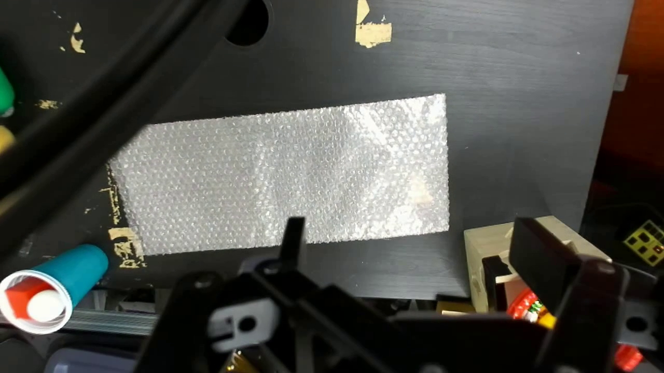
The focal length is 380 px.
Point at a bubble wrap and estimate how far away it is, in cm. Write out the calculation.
Location: (342, 165)
Endpoints: (121, 196), (447, 162)
Size in the image = sqrt((447 - 121)^2 + (196 - 162)^2) = 328 px
Actual size ≈ 51.7 cm
Depth = focal length * actual size / size in the image = 380 * 51.7 / 328 = 59.9 cm
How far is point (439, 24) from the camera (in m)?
0.527
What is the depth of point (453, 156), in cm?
58.3
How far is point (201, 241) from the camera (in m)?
0.627
